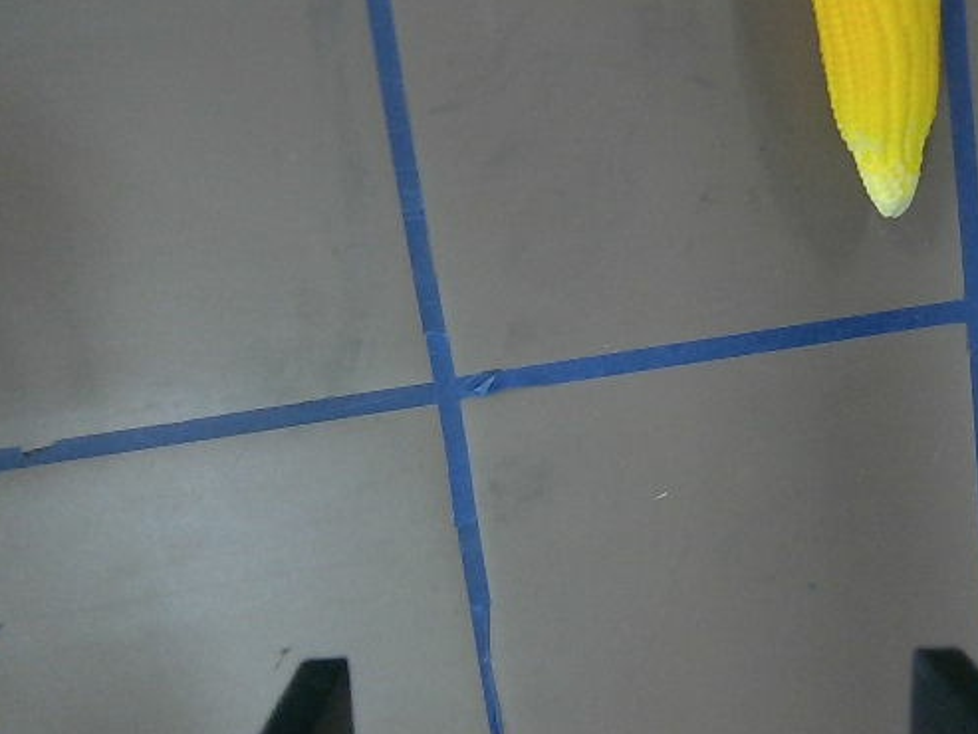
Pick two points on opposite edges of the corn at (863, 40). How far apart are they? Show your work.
True size ~ 4.5 cm
Opposite edges: (820, 44), (940, 33)
Apparent size = sqrt((940 - 820)**2 + (44 - 33)**2) = 121 px
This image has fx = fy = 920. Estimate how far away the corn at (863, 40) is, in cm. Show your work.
Depth = focal length * true size / apparent size = 920 * 4.5 / 121 = 34.2 cm
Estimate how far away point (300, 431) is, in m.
0.409
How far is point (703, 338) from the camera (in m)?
0.407
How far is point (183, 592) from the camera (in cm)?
42.0
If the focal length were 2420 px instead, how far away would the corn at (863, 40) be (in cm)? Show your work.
Depth = focal length * true size / apparent size = 2420 * 4.5 / 121 = 90.0 cm
